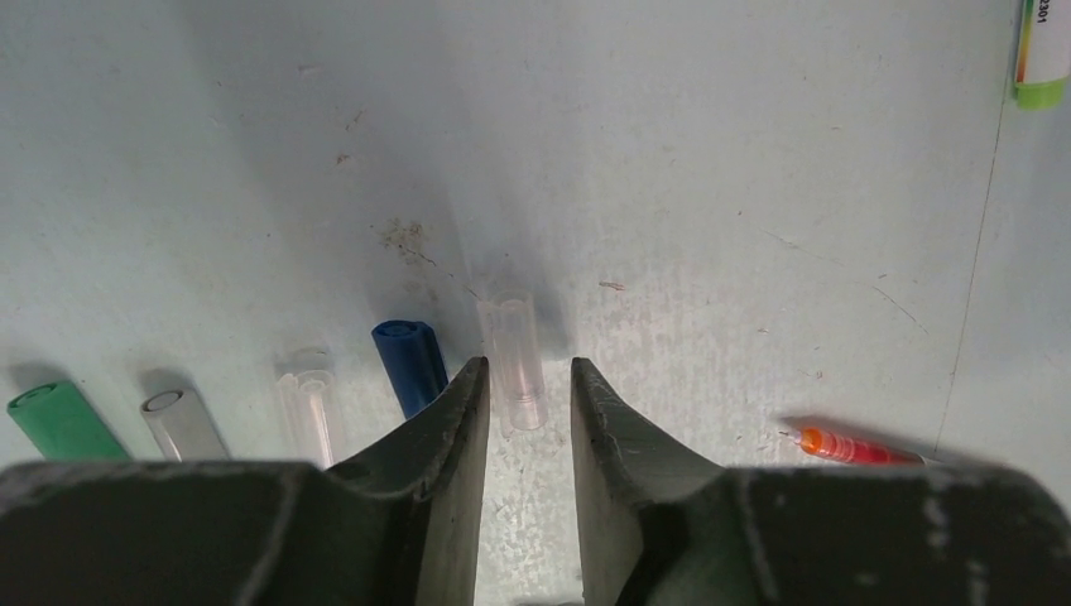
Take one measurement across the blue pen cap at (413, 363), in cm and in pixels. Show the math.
Actual size ≈ 1.5 cm
Opposite edges: (386, 374), (441, 352)
Size in the image = √((441 - 386)² + (374 - 352)²) = 59 px
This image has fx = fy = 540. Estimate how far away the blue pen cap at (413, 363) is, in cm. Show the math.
Depth = focal length × actual size / size in the image = 540 × 1.5 / 59 = 13.7 cm
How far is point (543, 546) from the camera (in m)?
0.191
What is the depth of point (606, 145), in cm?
13.4
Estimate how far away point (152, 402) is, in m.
0.137
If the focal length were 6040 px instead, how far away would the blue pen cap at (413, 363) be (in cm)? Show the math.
Depth = focal length × actual size / size in the image = 6040 × 1.5 / 59 = 153.6 cm
